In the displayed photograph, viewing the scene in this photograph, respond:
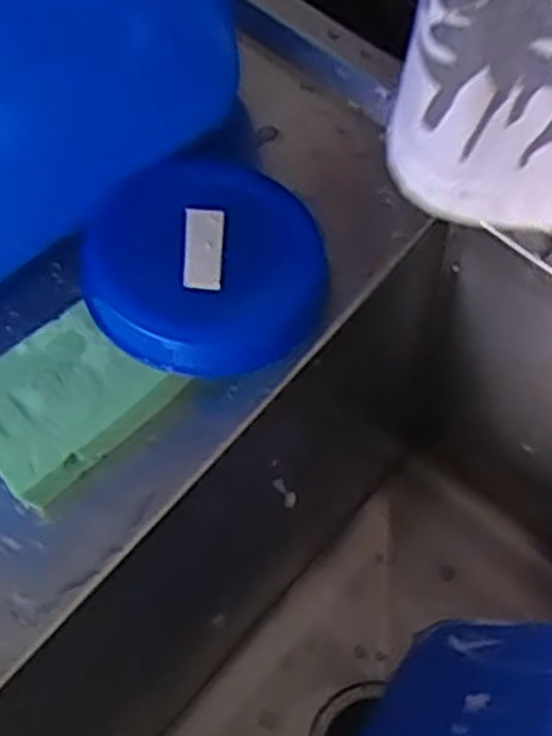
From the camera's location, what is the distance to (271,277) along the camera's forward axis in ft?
1.506

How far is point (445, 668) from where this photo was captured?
61.3 centimetres

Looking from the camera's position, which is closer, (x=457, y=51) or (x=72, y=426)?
(x=457, y=51)

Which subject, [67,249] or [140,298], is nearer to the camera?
[140,298]

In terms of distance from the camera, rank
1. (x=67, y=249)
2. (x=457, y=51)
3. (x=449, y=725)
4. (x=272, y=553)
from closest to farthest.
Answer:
(x=457, y=51)
(x=67, y=249)
(x=449, y=725)
(x=272, y=553)

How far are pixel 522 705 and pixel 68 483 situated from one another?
1.008 ft

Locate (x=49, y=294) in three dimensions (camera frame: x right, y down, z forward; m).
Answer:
(-0.120, -0.038, 0.497)

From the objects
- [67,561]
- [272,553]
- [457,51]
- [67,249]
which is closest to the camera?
[457,51]

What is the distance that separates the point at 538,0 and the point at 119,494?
0.287m

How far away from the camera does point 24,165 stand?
0.417 m

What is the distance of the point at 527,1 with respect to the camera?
0.902ft

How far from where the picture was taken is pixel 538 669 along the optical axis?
55.7cm

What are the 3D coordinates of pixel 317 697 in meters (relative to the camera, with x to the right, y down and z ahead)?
(0.036, 0.284, 0.763)

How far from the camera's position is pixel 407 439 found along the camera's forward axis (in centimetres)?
84.9

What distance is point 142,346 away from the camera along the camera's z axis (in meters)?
0.444

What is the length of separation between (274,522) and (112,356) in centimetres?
32.9

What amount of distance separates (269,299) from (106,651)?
1.104 ft

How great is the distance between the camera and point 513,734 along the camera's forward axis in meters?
0.519

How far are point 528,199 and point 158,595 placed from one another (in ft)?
1.464

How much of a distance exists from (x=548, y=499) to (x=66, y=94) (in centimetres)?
52.2

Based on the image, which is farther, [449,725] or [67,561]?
[449,725]

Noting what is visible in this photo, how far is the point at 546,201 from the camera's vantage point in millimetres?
355

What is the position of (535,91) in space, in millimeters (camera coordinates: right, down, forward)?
(89, -93, 312)
